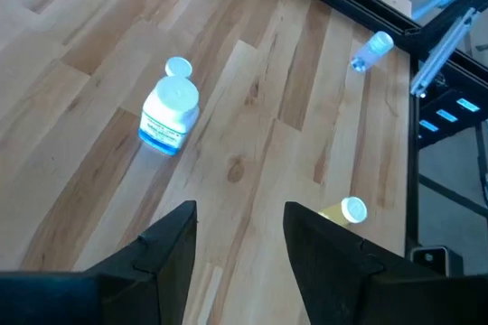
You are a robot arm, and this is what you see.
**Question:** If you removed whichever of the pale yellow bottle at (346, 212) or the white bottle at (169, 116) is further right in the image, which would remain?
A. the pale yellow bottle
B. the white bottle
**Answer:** B

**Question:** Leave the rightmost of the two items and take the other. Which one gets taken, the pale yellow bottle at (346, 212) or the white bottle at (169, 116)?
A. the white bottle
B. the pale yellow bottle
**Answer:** A

